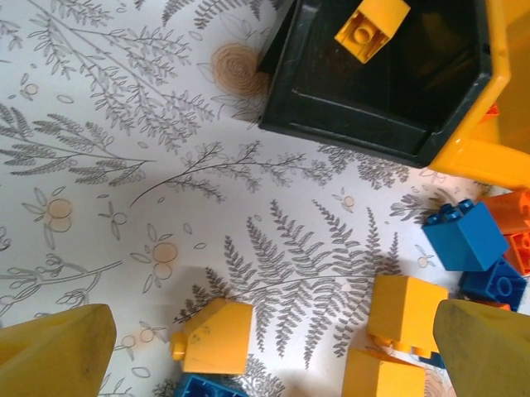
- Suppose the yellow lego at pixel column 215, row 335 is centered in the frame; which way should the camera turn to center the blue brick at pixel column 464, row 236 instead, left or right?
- Right.
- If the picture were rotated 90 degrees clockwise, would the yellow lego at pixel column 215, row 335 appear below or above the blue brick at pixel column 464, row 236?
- Above.
